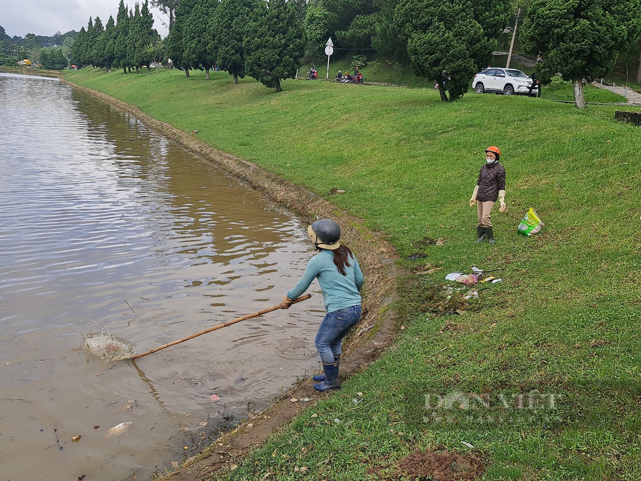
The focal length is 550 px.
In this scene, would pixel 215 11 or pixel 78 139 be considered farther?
pixel 215 11

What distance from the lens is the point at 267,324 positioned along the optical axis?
25.7ft

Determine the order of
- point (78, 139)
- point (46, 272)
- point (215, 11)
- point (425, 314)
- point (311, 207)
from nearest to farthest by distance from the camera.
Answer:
point (425, 314) → point (46, 272) → point (311, 207) → point (78, 139) → point (215, 11)

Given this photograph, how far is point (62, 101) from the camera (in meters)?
44.3

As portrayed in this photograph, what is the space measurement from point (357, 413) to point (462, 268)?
13.1 ft

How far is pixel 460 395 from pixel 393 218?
680 centimetres

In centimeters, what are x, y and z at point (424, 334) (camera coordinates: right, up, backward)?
(119, -108, -636)

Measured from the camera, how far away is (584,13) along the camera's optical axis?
52.8 ft

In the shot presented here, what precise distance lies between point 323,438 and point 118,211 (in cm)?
1024

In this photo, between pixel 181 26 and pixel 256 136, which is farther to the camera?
pixel 181 26

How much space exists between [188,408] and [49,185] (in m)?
12.0

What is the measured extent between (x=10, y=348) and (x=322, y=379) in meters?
3.97

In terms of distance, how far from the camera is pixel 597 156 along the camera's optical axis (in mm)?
11525

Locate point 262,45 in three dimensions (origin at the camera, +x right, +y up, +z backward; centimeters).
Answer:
(-365, 1220, -3424)

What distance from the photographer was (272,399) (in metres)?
5.96

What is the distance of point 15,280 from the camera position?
8638 millimetres

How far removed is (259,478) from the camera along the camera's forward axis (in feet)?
13.6

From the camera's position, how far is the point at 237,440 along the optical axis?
4.86 meters

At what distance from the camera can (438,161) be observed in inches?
570

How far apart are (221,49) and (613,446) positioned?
4183 cm

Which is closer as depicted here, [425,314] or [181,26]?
[425,314]

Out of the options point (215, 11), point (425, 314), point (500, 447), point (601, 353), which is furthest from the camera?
point (215, 11)

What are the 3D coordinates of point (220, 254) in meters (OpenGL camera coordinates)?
(-1.93, -0.27, -10.54)
